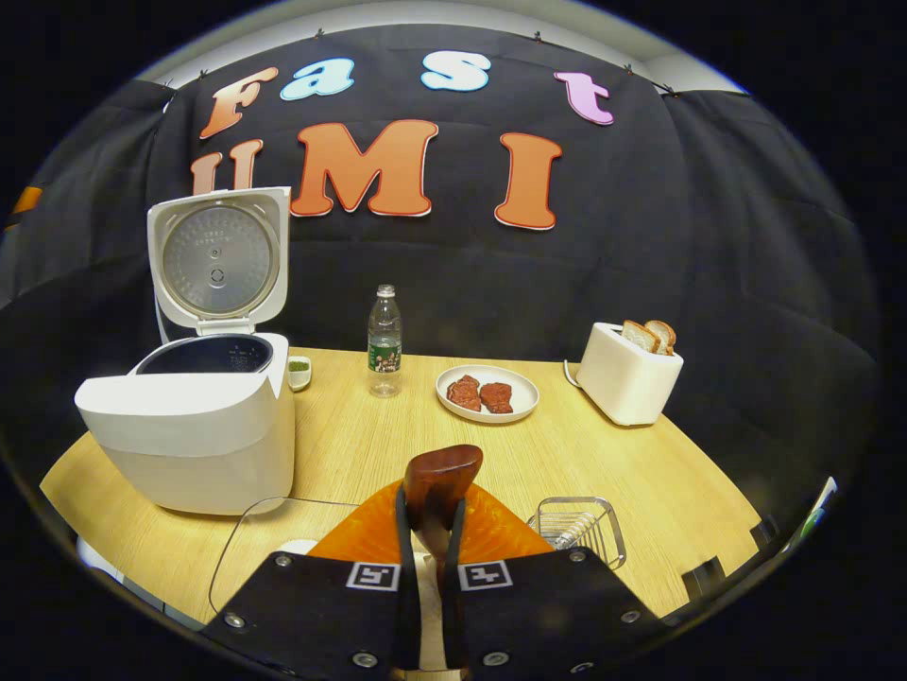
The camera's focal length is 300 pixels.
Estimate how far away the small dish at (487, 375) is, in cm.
59.7
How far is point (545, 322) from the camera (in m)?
0.78
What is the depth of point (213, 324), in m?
0.40
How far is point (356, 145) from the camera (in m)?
0.56
